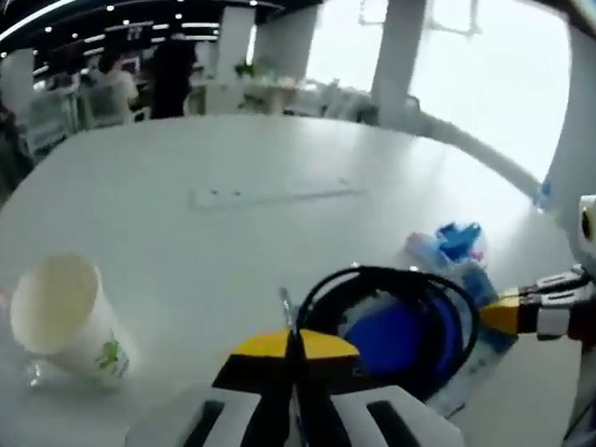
The flush panel at column 270, row 193 has a depth from the camera of 0.3 m.
The point at column 465, row 107 has a depth from the camera of 1.7 m.
The point at column 109, row 120 has a depth from the camera of 1.4 m.
The point at column 484, row 142 has a depth from the camera of 1.6 m.
The point at column 187, row 123 has a depth from the camera of 0.6 m.
The point at column 221, row 35 has a depth from the camera of 3.7 m.
Relative to the camera, the point at column 275, row 31 sits at a depth of 4.1 m.
